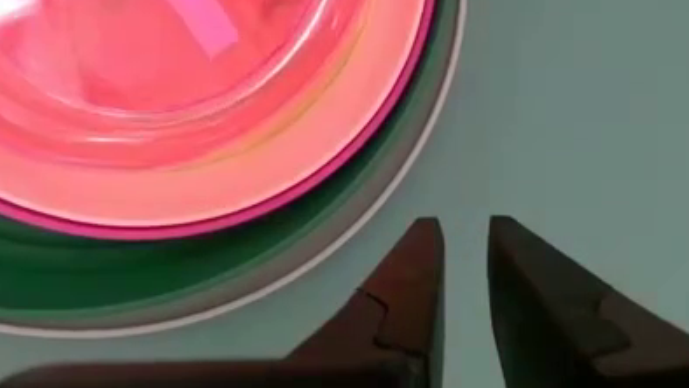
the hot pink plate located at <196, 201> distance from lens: 7.8in.
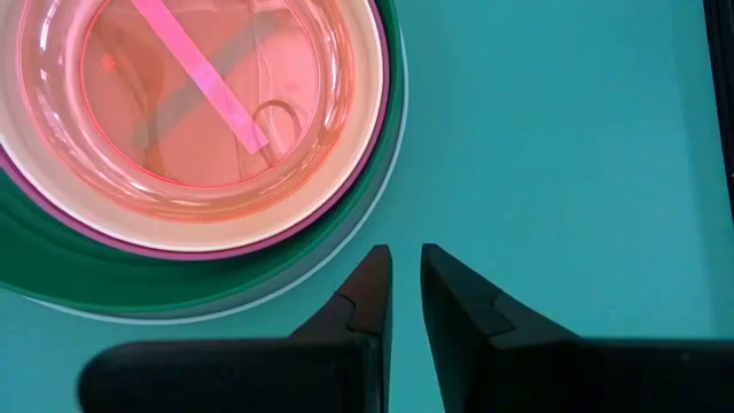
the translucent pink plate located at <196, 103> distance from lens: 8.0in.
